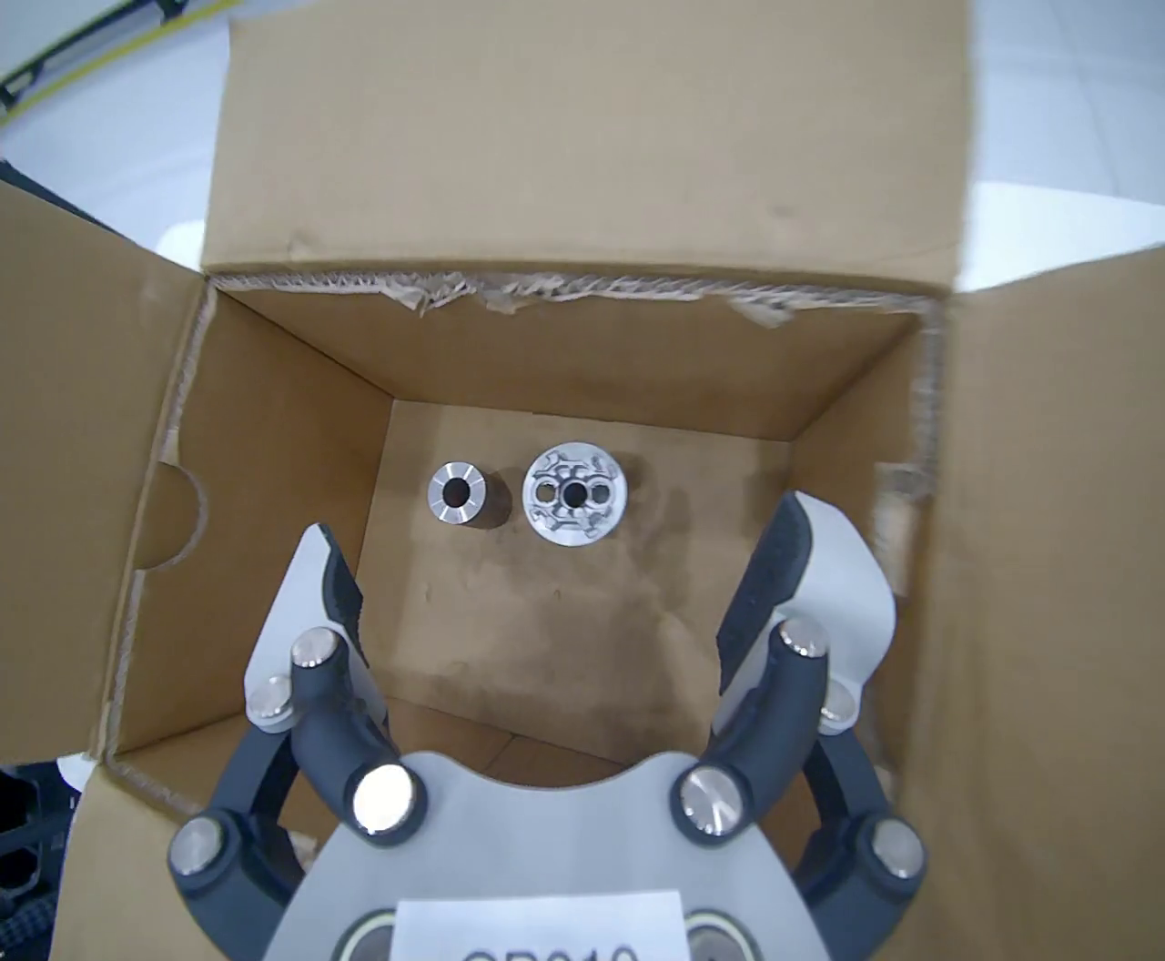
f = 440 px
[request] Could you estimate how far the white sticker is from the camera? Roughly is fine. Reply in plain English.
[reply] The camera sees the white sticker at a depth of 2 inches.
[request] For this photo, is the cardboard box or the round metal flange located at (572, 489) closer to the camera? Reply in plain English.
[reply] When the cardboard box and the round metal flange located at (572, 489) are compared by distance to the camera, the closer is the cardboard box.
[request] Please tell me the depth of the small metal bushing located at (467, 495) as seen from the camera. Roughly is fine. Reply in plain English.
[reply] The small metal bushing located at (467, 495) has a depth from the camera of 11 inches.
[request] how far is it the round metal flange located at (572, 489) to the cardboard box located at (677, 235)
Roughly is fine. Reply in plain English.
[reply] In the real scene, the round metal flange located at (572, 489) and the cardboard box located at (677, 235) are separated by 5 inches, point to point.
